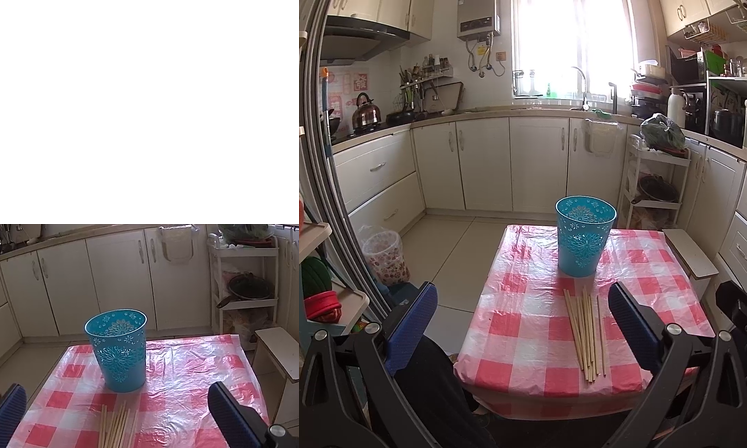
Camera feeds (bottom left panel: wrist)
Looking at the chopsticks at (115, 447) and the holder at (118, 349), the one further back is the holder.
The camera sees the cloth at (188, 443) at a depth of 33 centimetres.
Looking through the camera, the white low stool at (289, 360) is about 65 centimetres away.
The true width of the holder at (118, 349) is 11 centimetres.
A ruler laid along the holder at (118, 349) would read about 19 centimetres.
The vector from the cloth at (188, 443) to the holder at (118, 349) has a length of 22 centimetres.
